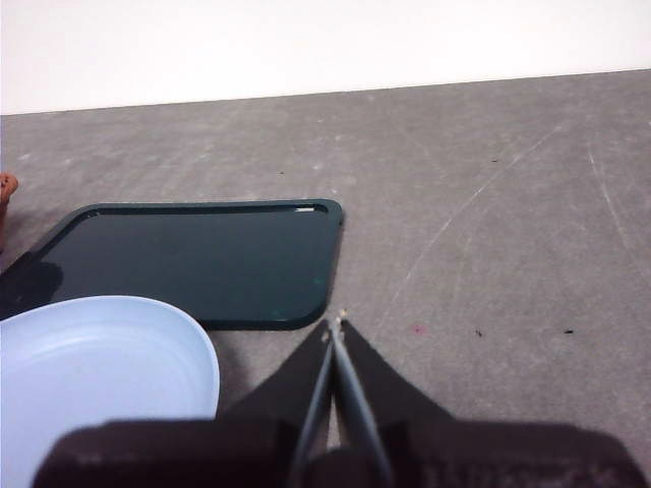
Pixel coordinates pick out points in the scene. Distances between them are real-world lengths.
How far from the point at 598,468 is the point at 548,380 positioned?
225 millimetres

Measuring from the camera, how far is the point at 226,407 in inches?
10.31

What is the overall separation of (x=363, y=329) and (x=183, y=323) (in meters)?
0.114

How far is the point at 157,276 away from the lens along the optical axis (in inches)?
14.01

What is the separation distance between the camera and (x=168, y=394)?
0.271m

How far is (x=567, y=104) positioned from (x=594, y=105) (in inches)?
1.23

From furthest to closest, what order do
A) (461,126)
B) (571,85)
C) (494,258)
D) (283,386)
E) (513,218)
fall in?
(571,85), (461,126), (513,218), (494,258), (283,386)

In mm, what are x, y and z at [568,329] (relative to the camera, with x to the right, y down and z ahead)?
(143, 53, 281)

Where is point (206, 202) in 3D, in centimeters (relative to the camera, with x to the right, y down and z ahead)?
(-12.3, -3.9, 44.7)

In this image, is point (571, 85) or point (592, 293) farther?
point (571, 85)

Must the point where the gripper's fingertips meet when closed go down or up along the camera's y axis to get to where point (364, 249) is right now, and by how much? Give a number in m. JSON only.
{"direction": "up", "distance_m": 0.024}

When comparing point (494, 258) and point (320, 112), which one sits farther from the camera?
point (320, 112)

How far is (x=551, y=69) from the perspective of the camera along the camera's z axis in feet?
2.261

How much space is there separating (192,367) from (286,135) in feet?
1.259

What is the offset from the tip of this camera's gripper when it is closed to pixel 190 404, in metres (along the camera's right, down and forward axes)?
(-0.083, 0.063, 0.140)

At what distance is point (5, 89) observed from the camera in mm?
782

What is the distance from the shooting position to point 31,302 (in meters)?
0.347

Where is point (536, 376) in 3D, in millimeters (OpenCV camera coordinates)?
(113, 75, 256)

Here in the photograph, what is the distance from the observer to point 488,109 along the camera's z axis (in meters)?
0.605

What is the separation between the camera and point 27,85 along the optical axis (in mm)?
775

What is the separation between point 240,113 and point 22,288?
413 mm

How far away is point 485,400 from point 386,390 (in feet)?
0.597

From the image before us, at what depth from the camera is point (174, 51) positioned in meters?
0.726

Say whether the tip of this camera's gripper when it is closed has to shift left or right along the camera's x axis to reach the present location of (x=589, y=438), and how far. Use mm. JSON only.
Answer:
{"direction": "right", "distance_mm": 30}

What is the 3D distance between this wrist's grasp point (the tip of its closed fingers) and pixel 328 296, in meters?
0.203

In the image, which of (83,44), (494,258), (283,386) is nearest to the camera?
(283,386)
